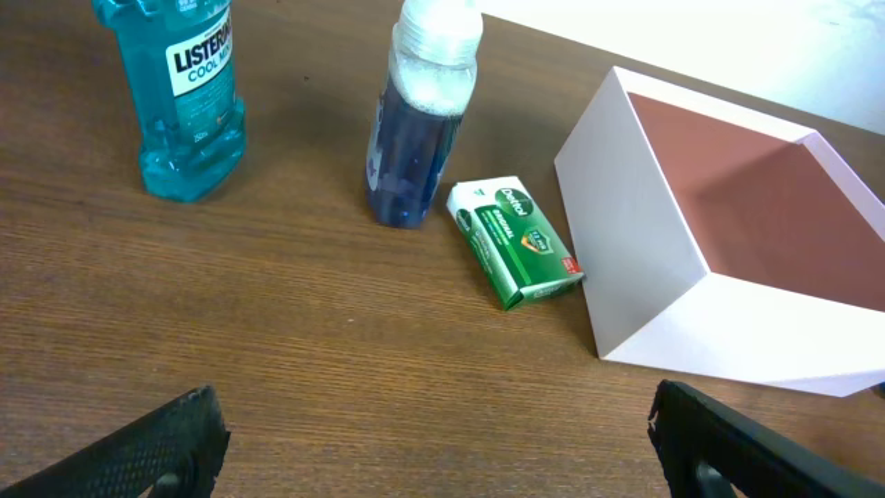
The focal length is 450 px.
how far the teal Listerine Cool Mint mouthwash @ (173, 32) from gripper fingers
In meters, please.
0.193
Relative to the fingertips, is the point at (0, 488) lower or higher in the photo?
lower
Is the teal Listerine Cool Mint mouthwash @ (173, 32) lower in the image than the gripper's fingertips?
no
